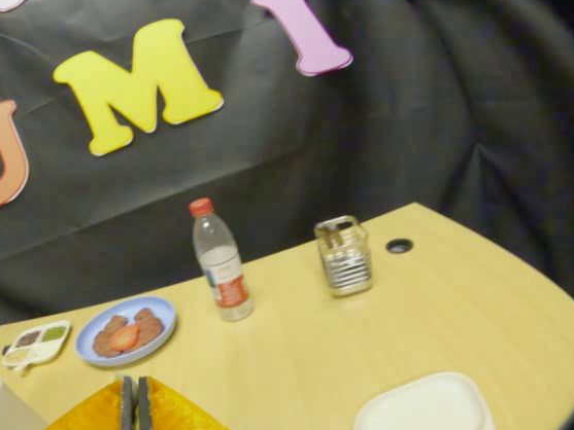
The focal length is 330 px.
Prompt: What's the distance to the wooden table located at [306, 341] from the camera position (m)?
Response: The photo places the wooden table located at [306, 341] at a depth of 0.451m.

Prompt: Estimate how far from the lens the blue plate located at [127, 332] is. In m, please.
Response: The photo places the blue plate located at [127, 332] at a depth of 0.498m.

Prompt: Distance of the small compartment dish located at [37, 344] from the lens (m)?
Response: The depth of the small compartment dish located at [37, 344] is 0.495m.

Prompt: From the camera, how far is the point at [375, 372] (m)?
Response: The point at [375, 372] appears at a camera distance of 0.358m.

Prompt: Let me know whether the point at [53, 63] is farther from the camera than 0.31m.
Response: Yes.

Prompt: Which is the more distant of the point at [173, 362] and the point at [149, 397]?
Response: Of the pair the point at [173, 362] and the point at [149, 397], the one farther out is the point at [173, 362].

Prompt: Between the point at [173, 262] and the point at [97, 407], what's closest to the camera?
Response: In this photo, of the point at [173, 262] and the point at [97, 407], the one closer to the camera is the point at [97, 407].

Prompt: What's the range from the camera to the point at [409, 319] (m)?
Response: The point at [409, 319] has a depth from the camera of 0.442m.

